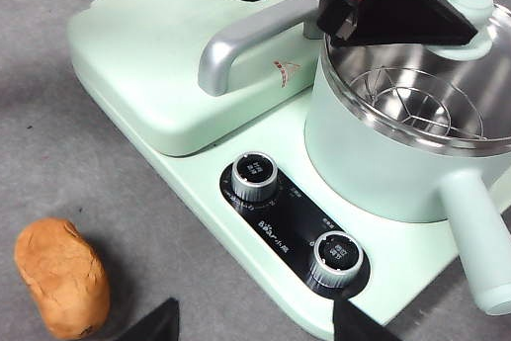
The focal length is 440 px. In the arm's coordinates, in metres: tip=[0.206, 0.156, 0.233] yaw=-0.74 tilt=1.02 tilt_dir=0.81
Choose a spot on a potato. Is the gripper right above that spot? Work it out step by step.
Potato: pixel (62, 277)
Going straight down, the gripper lands: below the picture
Offset right in the picture: about -0.125 m
Offset up in the picture: about 0.092 m
Picture right, in the arm's axes = (cos(yaw), sin(yaw)) = (cos(-0.74), sin(-0.74)) = (0.738, -0.674)
Picture up, in the arm's axes = (-sin(yaw), cos(yaw)) = (0.674, 0.738)
Move = offset right * picture right + offset up * picture up = -0.125 * (0.738, -0.674) + 0.092 * (0.674, 0.738) = (-0.030, 0.152) m
New position = tip + move = (0.206, 0.156) + (-0.030, 0.152) = (0.176, 0.308) m
Length of the move = sqrt((-0.030)^2 + 0.152^2) = 0.155 m
Lined up (within 0.02 m)? 0.155 >= 0.02, so no
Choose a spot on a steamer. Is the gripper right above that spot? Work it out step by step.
Steamer: pixel (376, 167)
Going straight down, the gripper lands: below the picture
Offset right in the picture: about 0.082 m
Offset up in the picture: about 0.148 m
Picture right, in the arm's axes = (cos(yaw), sin(yaw)) = (cos(-0.74), sin(-0.74)) = (0.738, -0.674)
Picture up, in the arm's axes = (-sin(yaw), cos(yaw)) = (0.674, 0.738)
Move = offset right * picture right + offset up * picture up = 0.082 * (0.738, -0.674) + 0.148 * (0.674, 0.738) = (0.160, 0.054) m
New position = tip + move = (0.206, 0.156) + (0.160, 0.054) = (0.366, 0.210) m
Length of the move = sqrt(0.160^2 + 0.054^2) = 0.169 m
Lined up (within 0.02 m)? 0.169 >= 0.02, so no
